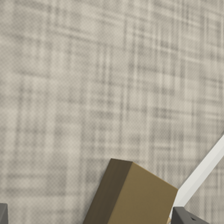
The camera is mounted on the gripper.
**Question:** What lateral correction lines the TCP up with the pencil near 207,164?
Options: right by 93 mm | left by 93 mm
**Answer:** right by 93 mm

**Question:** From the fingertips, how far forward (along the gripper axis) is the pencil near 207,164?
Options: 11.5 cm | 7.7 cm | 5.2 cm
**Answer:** 7.7 cm

